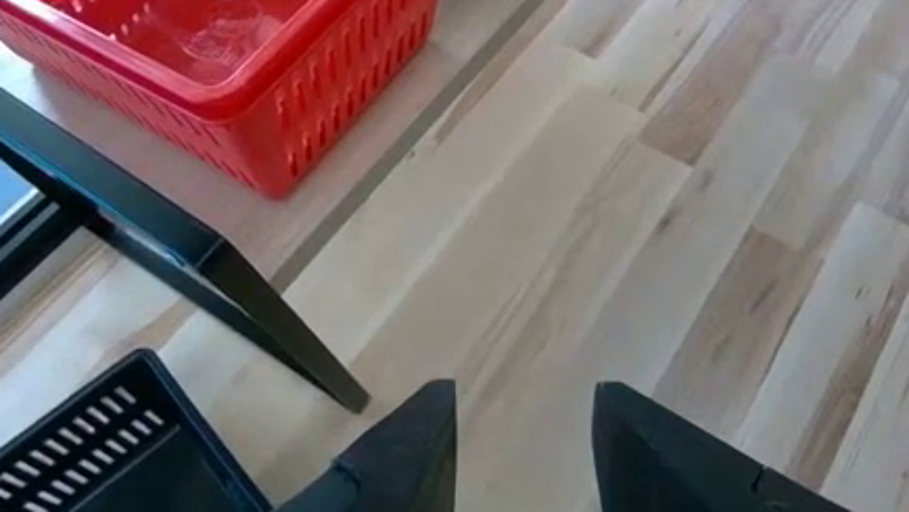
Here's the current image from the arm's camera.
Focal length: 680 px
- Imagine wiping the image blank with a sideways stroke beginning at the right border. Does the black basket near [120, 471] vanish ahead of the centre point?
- no
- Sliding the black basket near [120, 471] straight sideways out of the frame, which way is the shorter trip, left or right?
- left
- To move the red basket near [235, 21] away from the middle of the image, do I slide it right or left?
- left
